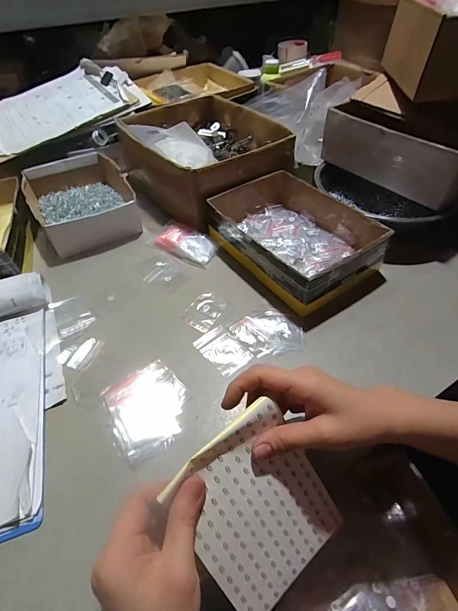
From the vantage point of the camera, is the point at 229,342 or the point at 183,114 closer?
the point at 229,342

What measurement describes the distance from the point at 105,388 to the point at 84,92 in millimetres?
707

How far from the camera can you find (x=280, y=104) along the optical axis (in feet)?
2.366

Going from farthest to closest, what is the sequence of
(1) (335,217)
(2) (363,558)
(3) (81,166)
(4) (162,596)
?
(3) (81,166) > (1) (335,217) > (2) (363,558) > (4) (162,596)

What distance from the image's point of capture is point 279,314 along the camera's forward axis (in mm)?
458

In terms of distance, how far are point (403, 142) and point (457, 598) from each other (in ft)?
1.979

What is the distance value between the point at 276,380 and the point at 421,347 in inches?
10.58

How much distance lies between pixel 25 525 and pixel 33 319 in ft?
0.838

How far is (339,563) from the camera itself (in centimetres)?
38.2

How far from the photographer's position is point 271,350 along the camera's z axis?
41.5 cm

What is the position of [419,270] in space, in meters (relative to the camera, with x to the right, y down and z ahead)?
(0.304, -0.055, 0.509)

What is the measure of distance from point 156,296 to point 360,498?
15.59 inches

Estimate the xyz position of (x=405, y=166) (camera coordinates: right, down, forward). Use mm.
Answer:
(278, -219, 503)

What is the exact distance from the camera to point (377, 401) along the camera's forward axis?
0.965 feet

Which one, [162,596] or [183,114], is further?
[183,114]

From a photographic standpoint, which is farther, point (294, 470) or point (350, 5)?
point (350, 5)

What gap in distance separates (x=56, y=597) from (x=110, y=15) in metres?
1.140

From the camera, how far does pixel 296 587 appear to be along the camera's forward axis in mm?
357

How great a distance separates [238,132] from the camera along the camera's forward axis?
743 millimetres

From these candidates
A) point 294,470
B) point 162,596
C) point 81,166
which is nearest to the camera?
point 162,596

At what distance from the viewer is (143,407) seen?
1.203ft

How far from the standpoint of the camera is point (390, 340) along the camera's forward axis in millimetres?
440

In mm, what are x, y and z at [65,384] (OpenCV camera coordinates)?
(-200, 96, 389)
